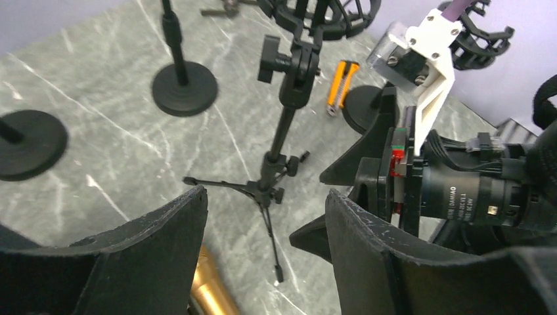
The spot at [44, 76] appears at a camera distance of 45.8 centimetres.
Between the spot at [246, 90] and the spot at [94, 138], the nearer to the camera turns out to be the spot at [94, 138].
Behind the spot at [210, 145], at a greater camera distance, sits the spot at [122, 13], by 8.9 centimetres.
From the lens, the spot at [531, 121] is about 56.1 centimetres away.
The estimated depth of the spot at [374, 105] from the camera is 51.2 centimetres.
